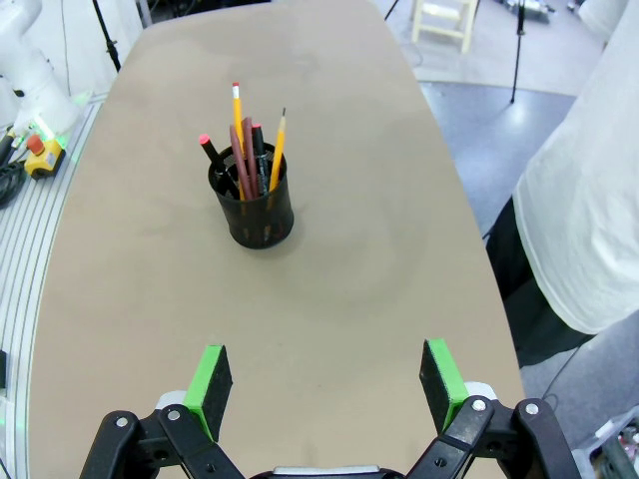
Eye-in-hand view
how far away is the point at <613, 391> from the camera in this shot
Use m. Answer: 1.12 m.
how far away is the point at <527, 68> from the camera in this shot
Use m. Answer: 2.24 m.
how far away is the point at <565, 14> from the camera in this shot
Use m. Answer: 3.05 m.
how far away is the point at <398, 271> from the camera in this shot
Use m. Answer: 0.42 m.
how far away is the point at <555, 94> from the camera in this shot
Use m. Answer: 2.11 m.
